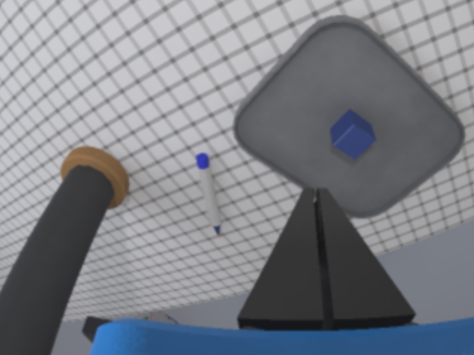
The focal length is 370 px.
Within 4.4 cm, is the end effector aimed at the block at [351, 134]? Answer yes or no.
no
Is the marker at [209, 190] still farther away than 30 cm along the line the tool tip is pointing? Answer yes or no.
no
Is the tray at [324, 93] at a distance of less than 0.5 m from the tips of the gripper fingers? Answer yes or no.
yes
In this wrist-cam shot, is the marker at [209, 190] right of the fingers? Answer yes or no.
no
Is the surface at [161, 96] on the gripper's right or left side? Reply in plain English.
To reach the surface at [161, 96], the hand has to go left.
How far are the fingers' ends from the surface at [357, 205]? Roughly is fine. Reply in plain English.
The surface at [357, 205] sits 13 in from the gripper's fingertips.
